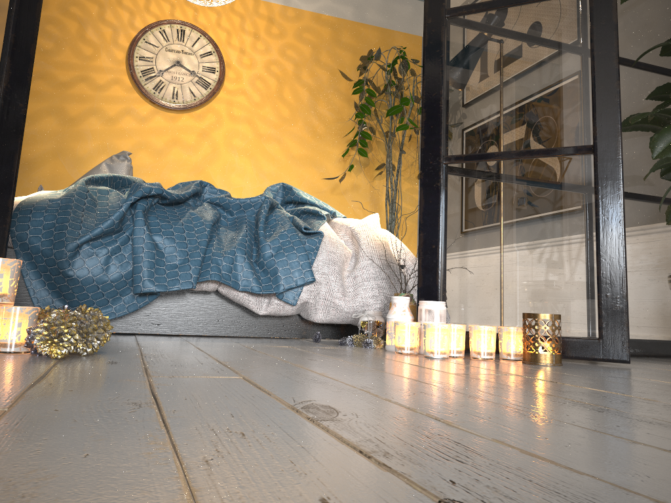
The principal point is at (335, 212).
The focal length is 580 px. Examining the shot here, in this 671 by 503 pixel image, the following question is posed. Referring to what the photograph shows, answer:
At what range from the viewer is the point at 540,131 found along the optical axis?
1904 millimetres

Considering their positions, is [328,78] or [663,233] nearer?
[663,233]

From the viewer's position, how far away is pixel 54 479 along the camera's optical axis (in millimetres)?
385

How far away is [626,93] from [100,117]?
3.46 meters

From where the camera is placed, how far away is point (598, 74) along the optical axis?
1.84 m

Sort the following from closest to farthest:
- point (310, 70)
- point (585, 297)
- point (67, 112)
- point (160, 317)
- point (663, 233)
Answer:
point (585, 297)
point (160, 317)
point (663, 233)
point (67, 112)
point (310, 70)

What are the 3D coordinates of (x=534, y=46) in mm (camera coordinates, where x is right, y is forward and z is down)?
(672, 1960, -558)

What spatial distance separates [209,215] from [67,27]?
9.19 ft

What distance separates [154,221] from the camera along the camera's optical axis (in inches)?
84.2

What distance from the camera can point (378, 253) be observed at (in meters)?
2.39

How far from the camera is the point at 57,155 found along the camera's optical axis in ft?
13.5

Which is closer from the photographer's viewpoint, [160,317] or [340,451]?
[340,451]

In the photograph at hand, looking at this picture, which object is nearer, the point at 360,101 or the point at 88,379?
the point at 88,379

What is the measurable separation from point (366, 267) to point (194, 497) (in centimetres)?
195

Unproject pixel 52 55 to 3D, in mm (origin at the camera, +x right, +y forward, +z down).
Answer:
(-2042, 4186, -1131)

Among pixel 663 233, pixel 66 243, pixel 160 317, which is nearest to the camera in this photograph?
pixel 66 243

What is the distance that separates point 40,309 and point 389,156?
11.3 ft

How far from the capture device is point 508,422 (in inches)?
27.2

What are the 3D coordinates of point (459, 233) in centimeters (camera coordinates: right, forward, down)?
(42, 196, 7)

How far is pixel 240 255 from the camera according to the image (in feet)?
7.11

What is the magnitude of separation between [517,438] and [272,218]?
183 centimetres

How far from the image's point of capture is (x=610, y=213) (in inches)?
69.2

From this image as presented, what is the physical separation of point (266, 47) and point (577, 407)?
4.34 metres
